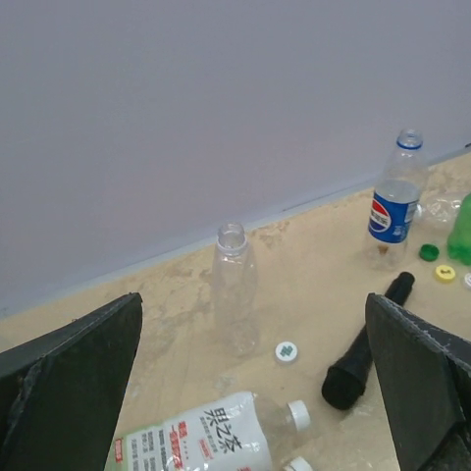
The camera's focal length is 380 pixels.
<question>fingertips to the white cap, forward component along the gripper's pointing direction only? Answer in cm. Number only.</question>
<answer>4.9</answer>
<question>how much to nudge the hand left or right for the uncapped blue-labelled bottle
Answer in cm.</question>
<answer>17.4 to the right</answer>
<question>Right or left: which way to slide the gripper toward the white cap?</question>
<answer>right</answer>
<question>How far must I push the gripper forward so the fingertips line up with the uncapped blue-labelled bottle? Answer in cm. Number only.</question>
<answer>29.7</answer>
